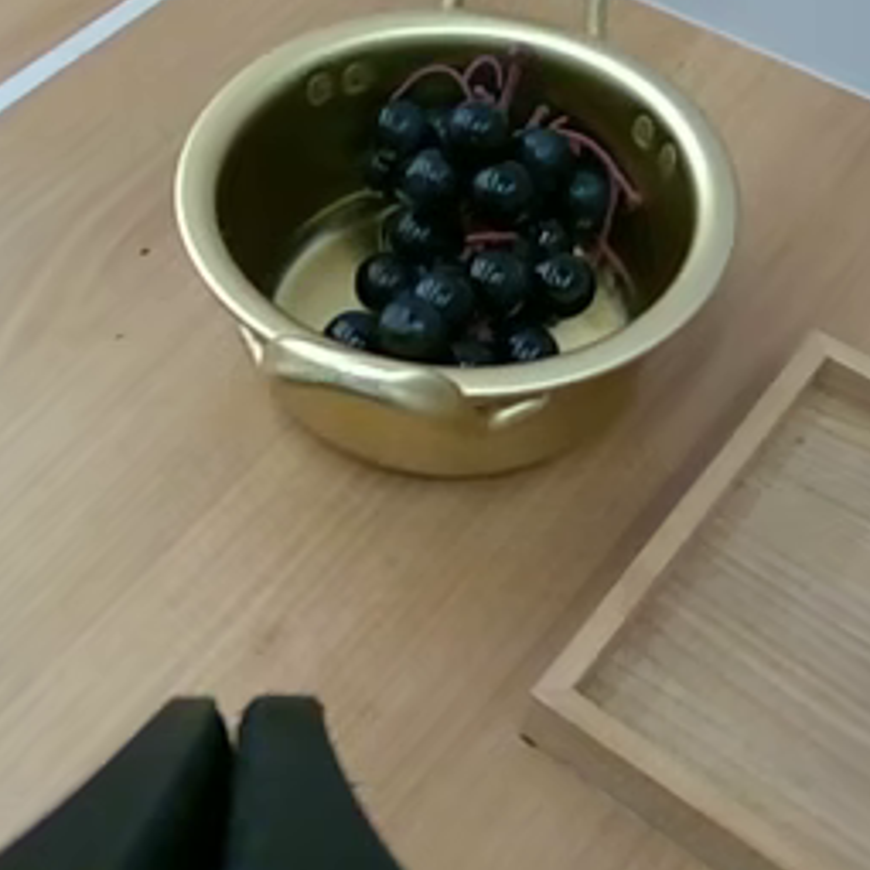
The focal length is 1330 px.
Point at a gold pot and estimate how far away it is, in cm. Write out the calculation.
Pixel: (278, 209)
Endpoints: (346, 25), (597, 427)
Span in pixels = sqrt((597 - 346)^2 + (427 - 25)^2) = 474 px
Real span: about 15.8 cm
Depth = focal length * real span / span in pixels = 1330 * 15.8 / 474 = 44.3 cm
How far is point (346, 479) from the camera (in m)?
0.412
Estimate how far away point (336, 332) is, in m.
0.375
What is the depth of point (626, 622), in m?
0.361
